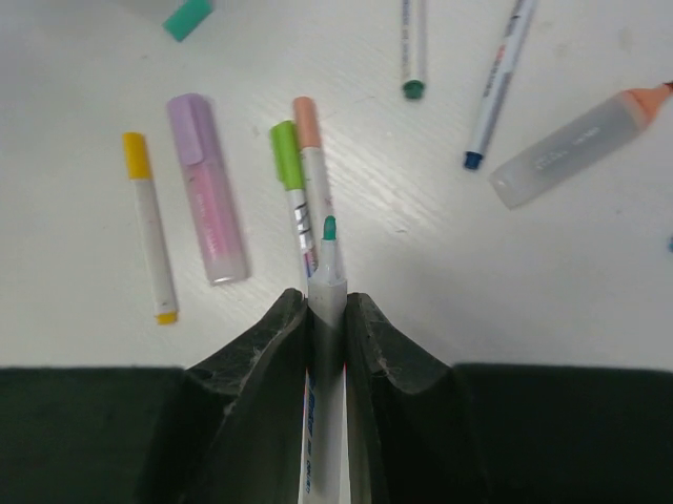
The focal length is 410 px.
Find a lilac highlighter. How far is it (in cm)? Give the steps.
Location: (190, 114)
Opposite edges: (185, 94), (229, 280)
Apparent size = √((229 - 185)² + (280 - 94)²) = 191 px
Physical size ≈ 11.3 cm
Depth = focal length × physical size / apparent size = 410 × 11.3 / 191 = 24.3 cm
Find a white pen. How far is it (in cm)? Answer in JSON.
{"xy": [519, 21], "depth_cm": 22.1}
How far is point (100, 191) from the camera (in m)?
0.269
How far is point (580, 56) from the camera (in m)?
0.223
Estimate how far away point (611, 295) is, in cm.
22.1
